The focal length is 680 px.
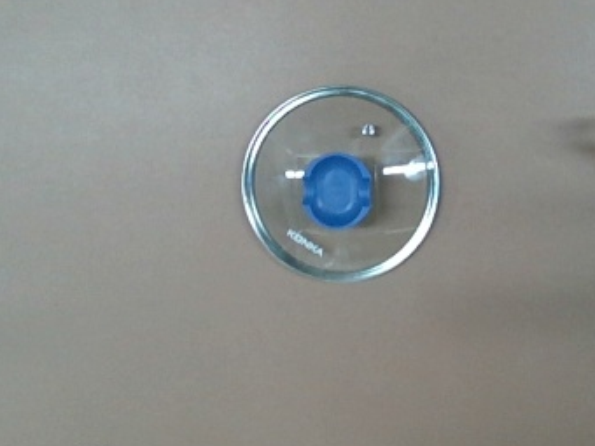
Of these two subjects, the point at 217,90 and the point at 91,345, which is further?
the point at 91,345

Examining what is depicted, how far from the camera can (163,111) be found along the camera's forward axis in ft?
2.01

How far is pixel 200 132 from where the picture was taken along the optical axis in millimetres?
610

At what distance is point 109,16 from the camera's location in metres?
0.61

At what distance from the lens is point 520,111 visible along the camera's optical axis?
57.6 centimetres

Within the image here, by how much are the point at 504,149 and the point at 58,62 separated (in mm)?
398

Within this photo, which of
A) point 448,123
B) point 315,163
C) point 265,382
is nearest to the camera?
point 315,163

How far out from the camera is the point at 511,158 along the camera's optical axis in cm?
58.2

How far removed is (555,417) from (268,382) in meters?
0.27

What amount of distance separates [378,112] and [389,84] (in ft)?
0.09

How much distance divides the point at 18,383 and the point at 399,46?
473mm

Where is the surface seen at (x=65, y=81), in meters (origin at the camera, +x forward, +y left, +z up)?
(0.618, 0.202, 0.124)

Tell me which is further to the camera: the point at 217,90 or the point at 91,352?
the point at 91,352

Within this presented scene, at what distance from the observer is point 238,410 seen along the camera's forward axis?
64.1 centimetres

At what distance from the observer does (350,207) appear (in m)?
0.55

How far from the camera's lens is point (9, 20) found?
617 millimetres

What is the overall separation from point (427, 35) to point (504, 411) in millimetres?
347

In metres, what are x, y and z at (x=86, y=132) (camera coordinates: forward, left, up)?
(0.622, 0.186, 0.080)

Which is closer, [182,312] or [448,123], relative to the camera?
[448,123]

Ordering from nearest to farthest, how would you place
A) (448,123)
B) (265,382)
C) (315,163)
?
1. (315,163)
2. (448,123)
3. (265,382)

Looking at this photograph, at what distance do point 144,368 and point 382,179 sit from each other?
0.28 meters

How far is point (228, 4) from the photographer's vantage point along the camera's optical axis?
0.59m

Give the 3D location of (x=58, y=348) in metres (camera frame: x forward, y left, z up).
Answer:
(0.653, 0.222, -0.118)
